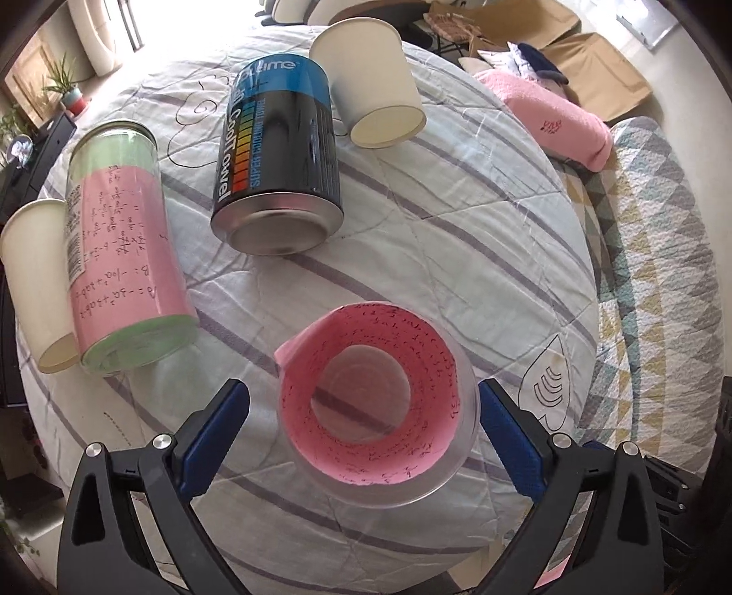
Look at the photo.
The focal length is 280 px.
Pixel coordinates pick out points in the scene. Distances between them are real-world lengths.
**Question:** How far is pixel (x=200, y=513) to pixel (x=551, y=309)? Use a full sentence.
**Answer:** The actual distance between pixel (x=200, y=513) and pixel (x=551, y=309) is close to 28.0 cm.

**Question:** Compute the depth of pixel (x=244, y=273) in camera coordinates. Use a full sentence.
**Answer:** The depth of pixel (x=244, y=273) is 15.0 cm.

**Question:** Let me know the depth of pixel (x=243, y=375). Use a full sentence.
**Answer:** Pixel (x=243, y=375) sits 13.8 cm from the camera.

